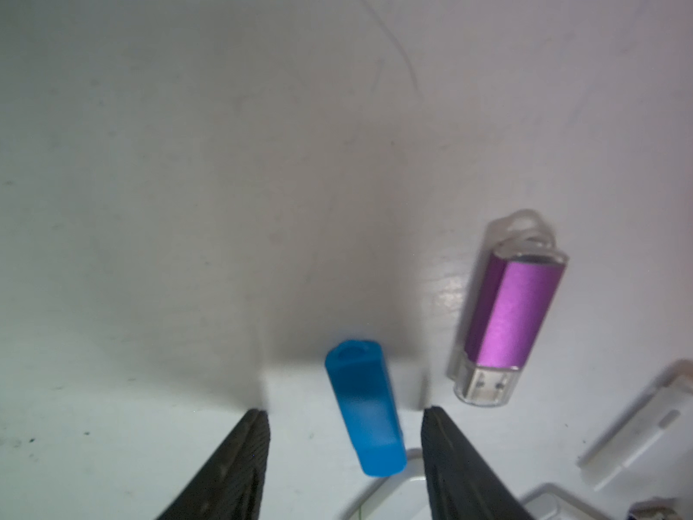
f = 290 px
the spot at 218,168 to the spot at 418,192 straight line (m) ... 0.047
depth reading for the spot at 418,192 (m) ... 0.069
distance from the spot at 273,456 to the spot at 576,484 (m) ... 0.124
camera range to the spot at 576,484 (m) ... 0.119
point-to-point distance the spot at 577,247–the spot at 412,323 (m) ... 0.047
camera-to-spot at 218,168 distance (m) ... 0.067
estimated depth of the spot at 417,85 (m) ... 0.060
